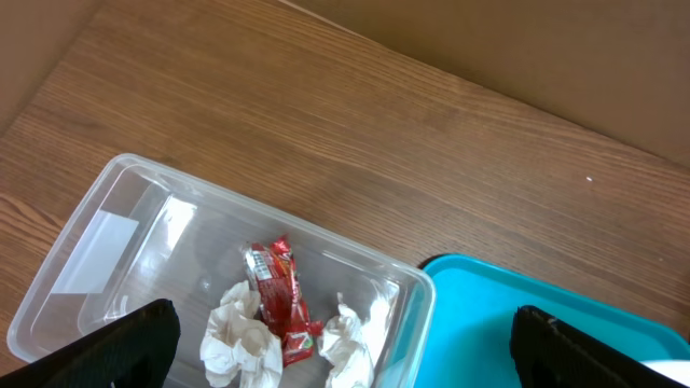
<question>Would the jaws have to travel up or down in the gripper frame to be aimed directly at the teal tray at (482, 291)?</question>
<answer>down</answer>
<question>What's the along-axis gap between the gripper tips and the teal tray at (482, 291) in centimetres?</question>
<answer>23.3</answer>
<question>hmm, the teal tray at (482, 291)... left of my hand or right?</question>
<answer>right</answer>
